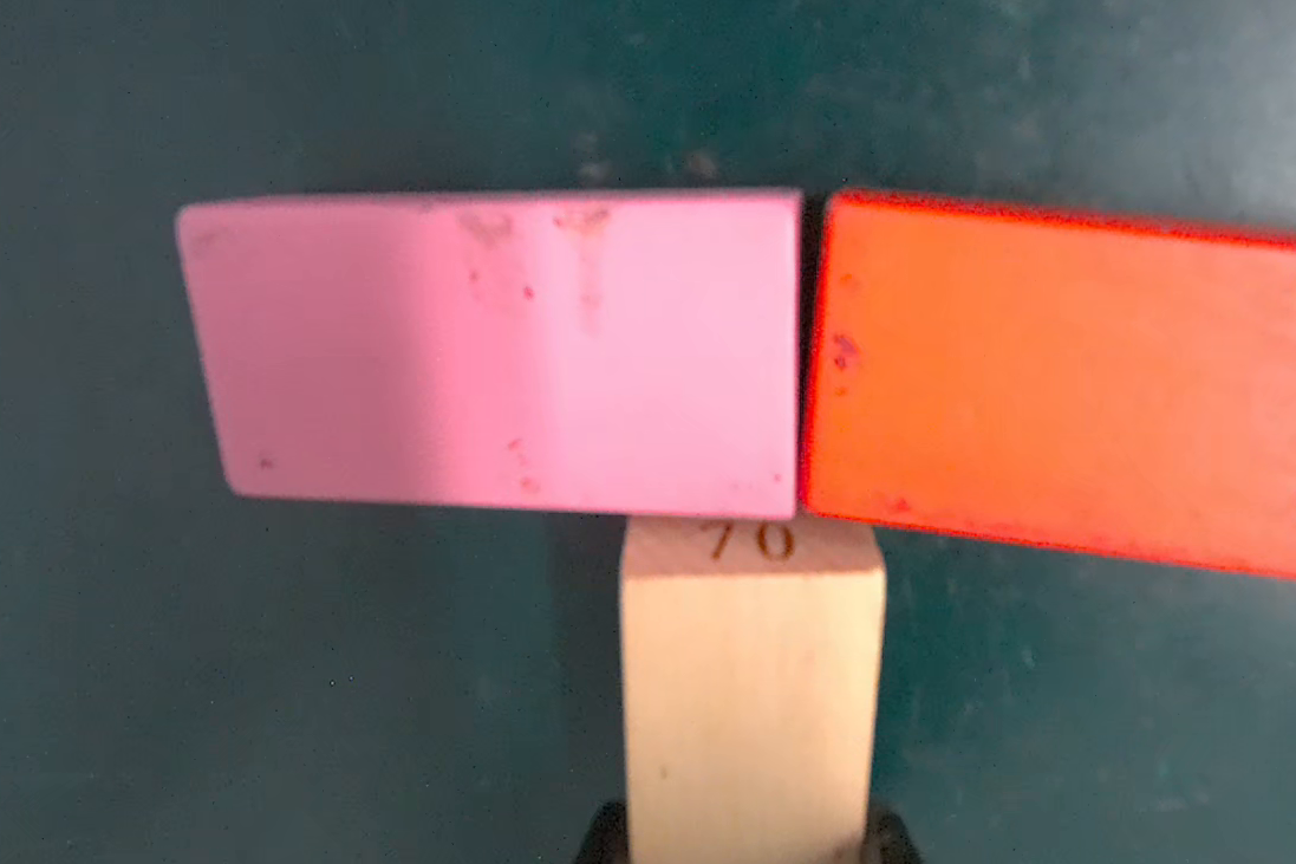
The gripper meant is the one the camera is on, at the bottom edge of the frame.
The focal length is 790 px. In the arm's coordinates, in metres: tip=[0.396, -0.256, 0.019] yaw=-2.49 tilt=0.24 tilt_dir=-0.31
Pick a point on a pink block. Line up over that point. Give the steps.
Pink block: pixel (469, 351)
Spot straight below the gripper: (749, 855)
Gap right in the image ~ -0.024 m
Gap up in the image ~ 0.060 m
Image right, in the arm's axes = (cos(yaw), sin(yaw)) = (cos(-2.49), sin(-2.49)) = (-0.795, -0.606)
Image up, in the arm's axes = (-sin(yaw), cos(yaw)) = (0.606, -0.795)
Move = gap right * image right + gap up * image up = -0.024 * (-0.795, -0.606) + 0.060 * (0.606, -0.795) = (0.055, -0.033) m
Target = tip + move = (0.396, -0.256) + (0.055, -0.033) = (0.451, -0.289) m
Length of the move = sqrt(0.055**2 + (-0.033)**2) = 0.064 m
Lined up already (within 0.02 m)? 0.064 >= 0.02, so no
